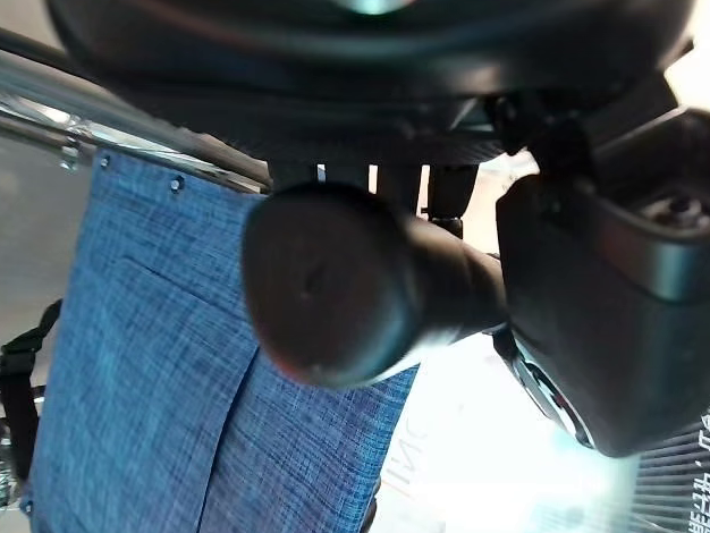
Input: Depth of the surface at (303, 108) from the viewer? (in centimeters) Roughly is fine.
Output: 5cm
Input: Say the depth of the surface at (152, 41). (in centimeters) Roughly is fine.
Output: 4cm
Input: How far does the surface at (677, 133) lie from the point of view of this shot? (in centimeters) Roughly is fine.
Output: 5cm
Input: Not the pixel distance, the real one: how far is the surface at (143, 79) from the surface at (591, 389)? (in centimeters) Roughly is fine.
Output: 9cm
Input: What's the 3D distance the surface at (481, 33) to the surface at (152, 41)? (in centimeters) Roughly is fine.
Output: 4cm
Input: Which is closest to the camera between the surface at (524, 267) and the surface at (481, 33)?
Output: the surface at (481, 33)
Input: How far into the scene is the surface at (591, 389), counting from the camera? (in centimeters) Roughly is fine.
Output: 6cm
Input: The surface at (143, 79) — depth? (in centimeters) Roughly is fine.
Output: 5cm
